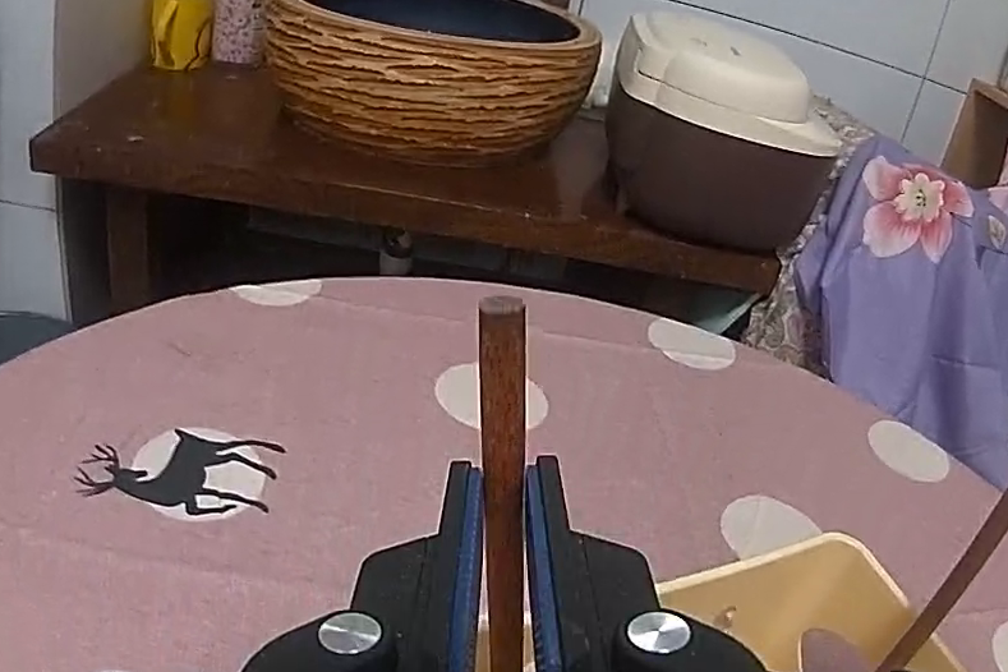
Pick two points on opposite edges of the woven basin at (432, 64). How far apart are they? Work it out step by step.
Actual size: about 34.2 cm
Edges: (264, 40), (581, 103)
Size in the image = sqrt((581 - 264)^2 + (103 - 40)^2) = 323 px
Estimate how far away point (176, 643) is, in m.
0.292
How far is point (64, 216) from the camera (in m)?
0.808
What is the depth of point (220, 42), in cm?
97.0
